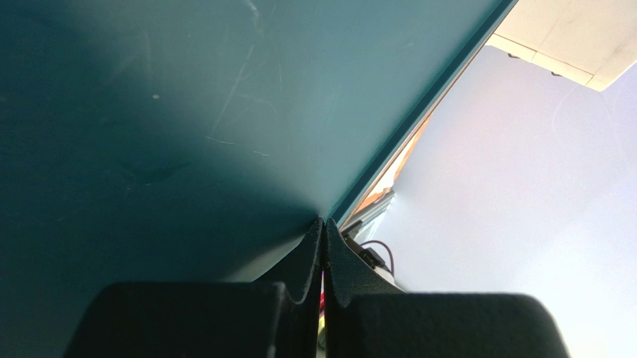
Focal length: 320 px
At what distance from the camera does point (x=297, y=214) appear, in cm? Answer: 12.3 cm
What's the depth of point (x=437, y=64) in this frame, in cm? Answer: 15.2 cm
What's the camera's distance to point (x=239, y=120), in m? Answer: 0.066 m
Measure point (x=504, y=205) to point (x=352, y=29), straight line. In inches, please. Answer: 34.2 in
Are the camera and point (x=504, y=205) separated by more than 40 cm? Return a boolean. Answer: True
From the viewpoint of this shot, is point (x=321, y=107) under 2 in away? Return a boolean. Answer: False
